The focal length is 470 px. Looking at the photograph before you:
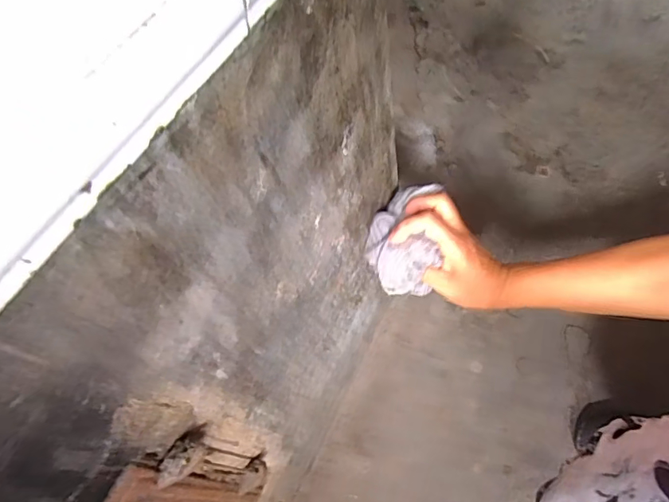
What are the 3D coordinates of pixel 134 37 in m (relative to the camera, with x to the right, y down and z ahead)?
(-0.065, -0.071, 0.168)

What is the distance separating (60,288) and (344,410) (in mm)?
530

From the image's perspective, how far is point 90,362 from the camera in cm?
21.6

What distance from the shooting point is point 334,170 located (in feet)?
1.203

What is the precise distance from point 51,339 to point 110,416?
6.5cm

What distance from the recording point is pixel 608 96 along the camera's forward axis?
0.821 meters

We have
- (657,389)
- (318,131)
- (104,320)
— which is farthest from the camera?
(657,389)

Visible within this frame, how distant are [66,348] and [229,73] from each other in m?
0.132

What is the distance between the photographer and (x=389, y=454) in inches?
24.60

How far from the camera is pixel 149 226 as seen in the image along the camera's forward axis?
21.7 cm

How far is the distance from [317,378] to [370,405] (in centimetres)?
17.6

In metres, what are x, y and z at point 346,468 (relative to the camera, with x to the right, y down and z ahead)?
(0.020, 0.281, 0.625)

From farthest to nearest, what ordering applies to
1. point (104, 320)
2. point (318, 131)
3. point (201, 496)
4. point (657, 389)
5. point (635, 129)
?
1. point (635, 129)
2. point (657, 389)
3. point (201, 496)
4. point (318, 131)
5. point (104, 320)

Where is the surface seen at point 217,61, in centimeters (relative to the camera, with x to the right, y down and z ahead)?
(-4.8, -8.1, 21.0)

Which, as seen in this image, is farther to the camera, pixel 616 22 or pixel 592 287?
pixel 616 22

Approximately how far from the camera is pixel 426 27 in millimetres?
996

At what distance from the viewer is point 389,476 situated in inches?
24.10

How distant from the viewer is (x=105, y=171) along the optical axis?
0.182 meters

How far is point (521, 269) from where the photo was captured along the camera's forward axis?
0.479m

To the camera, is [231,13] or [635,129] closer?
[231,13]

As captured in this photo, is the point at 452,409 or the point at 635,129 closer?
the point at 452,409

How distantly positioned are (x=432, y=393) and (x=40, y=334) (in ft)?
1.783

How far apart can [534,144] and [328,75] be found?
2.057 ft
